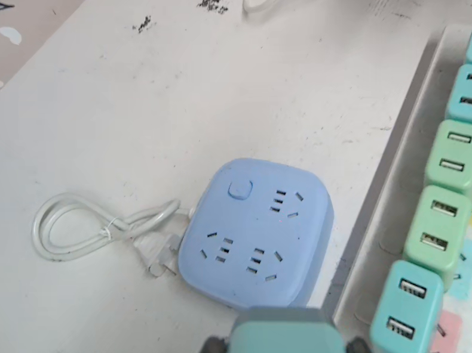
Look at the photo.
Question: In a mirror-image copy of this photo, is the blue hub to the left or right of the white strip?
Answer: right

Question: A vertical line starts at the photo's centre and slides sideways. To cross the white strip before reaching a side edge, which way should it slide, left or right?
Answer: right

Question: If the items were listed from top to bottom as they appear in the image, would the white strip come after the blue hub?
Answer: no

